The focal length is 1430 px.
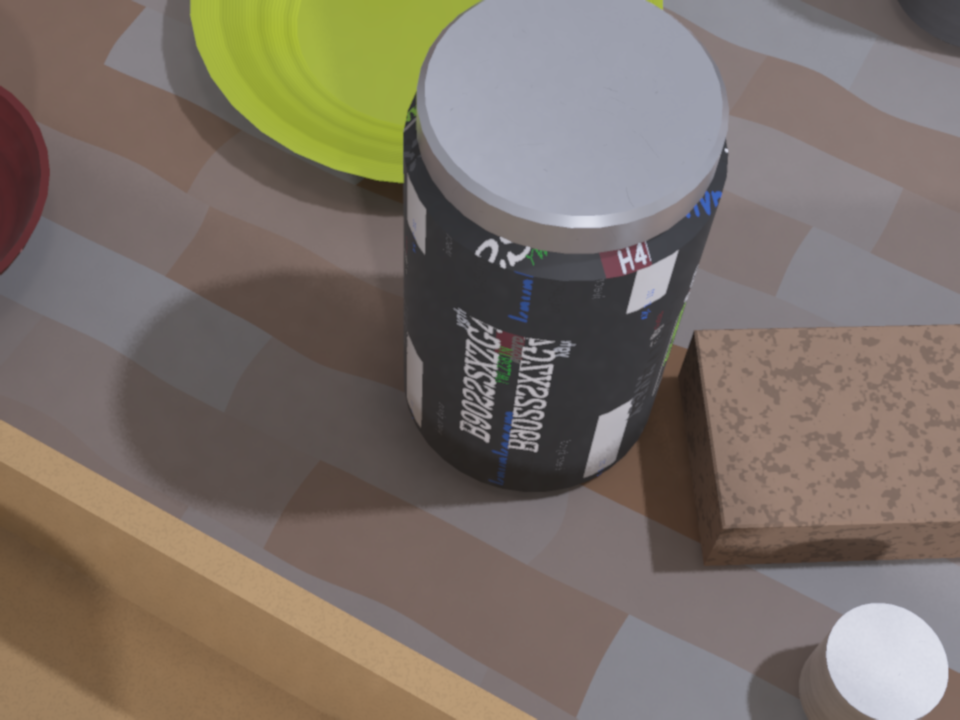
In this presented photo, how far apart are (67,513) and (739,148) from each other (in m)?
0.287

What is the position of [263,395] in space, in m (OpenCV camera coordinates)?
(-0.073, 0.012, 0.482)

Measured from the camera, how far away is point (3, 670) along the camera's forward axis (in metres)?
0.429

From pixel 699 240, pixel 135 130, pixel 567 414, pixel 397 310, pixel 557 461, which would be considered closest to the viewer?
pixel 699 240

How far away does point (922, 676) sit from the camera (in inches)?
16.13

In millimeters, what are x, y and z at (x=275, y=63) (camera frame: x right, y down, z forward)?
(-77, -112, 540)

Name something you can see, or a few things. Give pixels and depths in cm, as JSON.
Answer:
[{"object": "cylinder", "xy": [875, 668], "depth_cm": 41.0}]

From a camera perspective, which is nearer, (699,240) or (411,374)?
(699,240)

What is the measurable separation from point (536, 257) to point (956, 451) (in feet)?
0.573

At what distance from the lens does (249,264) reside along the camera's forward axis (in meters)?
0.507

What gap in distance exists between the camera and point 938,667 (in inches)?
16.19

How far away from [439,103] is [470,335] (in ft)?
0.223

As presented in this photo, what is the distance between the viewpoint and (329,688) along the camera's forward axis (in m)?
0.399

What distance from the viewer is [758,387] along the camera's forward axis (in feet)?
1.490

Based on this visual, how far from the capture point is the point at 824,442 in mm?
446

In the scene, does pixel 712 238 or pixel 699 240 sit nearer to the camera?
pixel 699 240

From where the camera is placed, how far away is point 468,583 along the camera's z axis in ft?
1.484

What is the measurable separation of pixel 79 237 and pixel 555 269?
0.228 metres
